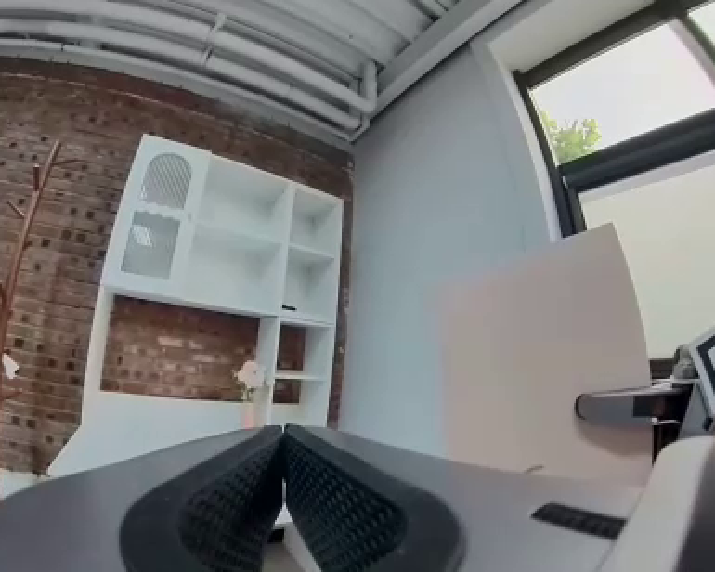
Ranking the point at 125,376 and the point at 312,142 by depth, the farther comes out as the point at 312,142.
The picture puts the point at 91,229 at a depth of 0.885 m.
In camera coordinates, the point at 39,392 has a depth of 0.651 m.
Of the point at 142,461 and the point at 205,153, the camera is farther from the point at 205,153.
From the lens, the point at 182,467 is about 0.063 m away.
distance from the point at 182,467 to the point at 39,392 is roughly 1.430 m
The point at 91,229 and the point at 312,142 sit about 1.468 m from each other.
